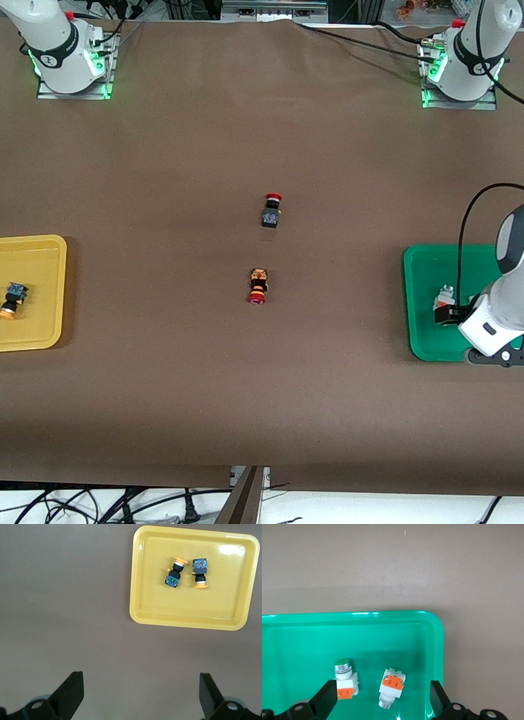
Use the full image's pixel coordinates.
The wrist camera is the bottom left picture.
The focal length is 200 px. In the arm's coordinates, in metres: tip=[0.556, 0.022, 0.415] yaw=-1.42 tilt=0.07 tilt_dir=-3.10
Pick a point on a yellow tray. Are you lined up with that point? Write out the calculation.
Yellow tray: pixel (145, 584)
Where the gripper would land: (152, 599)
Offset right in the picture ≈ -0.019 m
Offset up in the picture ≈ 0.042 m
Picture right, in the arm's axes = (cos(yaw), sin(yaw)) = (cos(-1.42), sin(-1.42)) = (0.150, -0.989)
Picture up, in the arm's axes = (-sin(yaw), cos(yaw)) = (0.989, 0.150)
Move = offset right × picture right + offset up × picture up = -0.019 × (0.150, -0.989) + 0.042 × (0.989, 0.150) = (0.039, 0.025) m
Goal = tip + move = (0.556, 0.022) + (0.039, 0.025) = (0.595, 0.047) m
Length of the move = √(0.039² + 0.025²) = 0.046 m
Lined up (within 0.02 m)? 0.046 ≥ 0.02, so no
